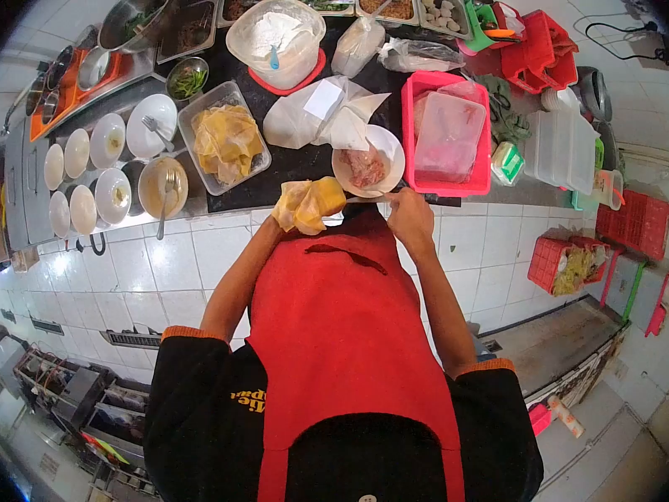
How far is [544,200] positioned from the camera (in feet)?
2.245

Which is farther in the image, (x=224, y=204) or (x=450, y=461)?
(x=224, y=204)

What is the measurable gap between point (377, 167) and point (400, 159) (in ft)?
0.200

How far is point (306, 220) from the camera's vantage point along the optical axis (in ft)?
1.846

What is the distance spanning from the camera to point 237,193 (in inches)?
23.71

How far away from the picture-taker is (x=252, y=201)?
62.5 cm

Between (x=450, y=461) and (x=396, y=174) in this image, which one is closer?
(x=450, y=461)

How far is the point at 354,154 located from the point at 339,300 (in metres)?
0.363

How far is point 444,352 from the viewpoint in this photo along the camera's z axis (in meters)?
0.430

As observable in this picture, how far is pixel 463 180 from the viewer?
628 millimetres

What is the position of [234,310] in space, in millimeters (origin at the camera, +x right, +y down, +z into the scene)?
(-185, 110, 443)

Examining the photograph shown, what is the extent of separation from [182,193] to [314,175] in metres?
0.344

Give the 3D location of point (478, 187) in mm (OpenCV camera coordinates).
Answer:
(369, -166, 574)

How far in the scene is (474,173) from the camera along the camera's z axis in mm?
594

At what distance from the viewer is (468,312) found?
1.861 metres

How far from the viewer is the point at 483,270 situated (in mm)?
1798

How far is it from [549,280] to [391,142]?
203.7 centimetres

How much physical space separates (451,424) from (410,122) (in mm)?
550

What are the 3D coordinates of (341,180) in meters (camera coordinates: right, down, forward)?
(0.015, -0.162, 0.577)

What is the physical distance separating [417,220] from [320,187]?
0.245 meters
